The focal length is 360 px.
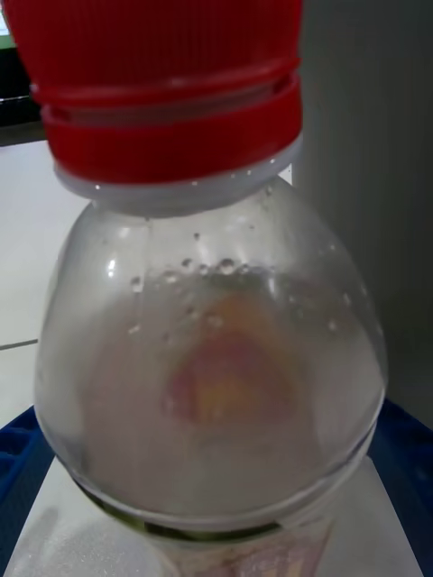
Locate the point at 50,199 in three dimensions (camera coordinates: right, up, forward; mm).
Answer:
(-236, 130, 503)

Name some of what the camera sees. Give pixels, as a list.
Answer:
- bottle (217,361)

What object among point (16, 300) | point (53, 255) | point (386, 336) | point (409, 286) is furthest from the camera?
point (53, 255)

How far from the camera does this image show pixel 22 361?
0.896 ft

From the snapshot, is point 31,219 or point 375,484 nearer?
point 375,484

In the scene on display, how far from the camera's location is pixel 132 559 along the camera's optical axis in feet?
0.558

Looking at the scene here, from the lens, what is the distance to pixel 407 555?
16.2 centimetres

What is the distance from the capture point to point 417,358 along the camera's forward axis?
129mm

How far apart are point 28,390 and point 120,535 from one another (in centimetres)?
12.4

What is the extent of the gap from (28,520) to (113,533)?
0.048 m

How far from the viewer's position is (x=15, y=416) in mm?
235

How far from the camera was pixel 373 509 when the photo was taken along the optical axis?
0.177 metres

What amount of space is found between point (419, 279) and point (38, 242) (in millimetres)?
409

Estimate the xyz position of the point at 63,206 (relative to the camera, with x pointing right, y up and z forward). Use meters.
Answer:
(-0.206, 0.114, 0.480)

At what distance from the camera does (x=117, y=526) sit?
181 millimetres

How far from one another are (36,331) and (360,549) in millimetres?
270

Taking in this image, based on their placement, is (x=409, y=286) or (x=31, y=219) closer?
(x=409, y=286)

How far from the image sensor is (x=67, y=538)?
0.588ft
